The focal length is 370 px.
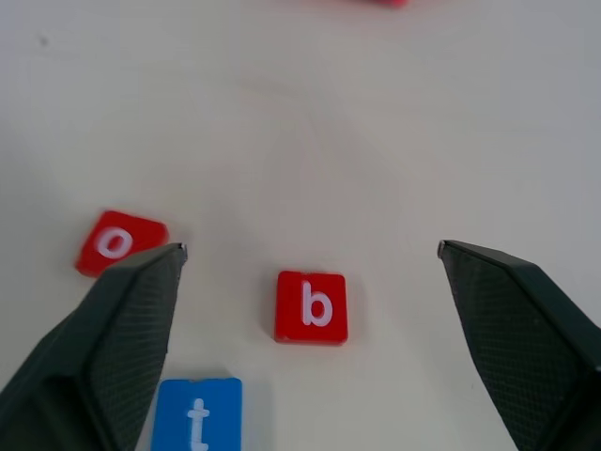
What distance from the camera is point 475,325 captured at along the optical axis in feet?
0.279

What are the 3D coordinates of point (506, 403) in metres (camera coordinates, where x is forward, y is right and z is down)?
(0.074, 0.043, 0.036)

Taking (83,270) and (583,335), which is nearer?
(583,335)

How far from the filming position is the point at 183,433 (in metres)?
0.131

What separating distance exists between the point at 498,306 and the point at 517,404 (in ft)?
0.061

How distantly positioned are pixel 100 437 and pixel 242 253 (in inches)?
4.82

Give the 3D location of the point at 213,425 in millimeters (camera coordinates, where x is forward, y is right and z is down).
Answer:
(135, -30, 73)

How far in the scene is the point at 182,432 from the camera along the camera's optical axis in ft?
0.432

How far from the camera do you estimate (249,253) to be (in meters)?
0.182

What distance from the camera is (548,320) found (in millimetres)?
63

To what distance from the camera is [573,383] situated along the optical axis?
0.058 meters

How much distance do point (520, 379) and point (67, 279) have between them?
7.01 inches

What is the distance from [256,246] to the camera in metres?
0.185

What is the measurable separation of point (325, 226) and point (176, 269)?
0.366 ft

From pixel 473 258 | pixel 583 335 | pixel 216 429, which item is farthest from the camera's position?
pixel 216 429

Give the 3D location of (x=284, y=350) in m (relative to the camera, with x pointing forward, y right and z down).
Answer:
(0.164, -0.005, 0.056)

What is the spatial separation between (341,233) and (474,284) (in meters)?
0.115

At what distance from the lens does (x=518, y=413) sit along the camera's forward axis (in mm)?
70

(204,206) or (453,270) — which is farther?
(204,206)

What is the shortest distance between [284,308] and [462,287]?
0.088 m

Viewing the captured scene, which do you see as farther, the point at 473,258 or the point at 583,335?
the point at 473,258

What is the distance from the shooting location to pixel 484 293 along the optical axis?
0.082 m

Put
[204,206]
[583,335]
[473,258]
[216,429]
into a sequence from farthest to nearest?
[204,206]
[216,429]
[473,258]
[583,335]
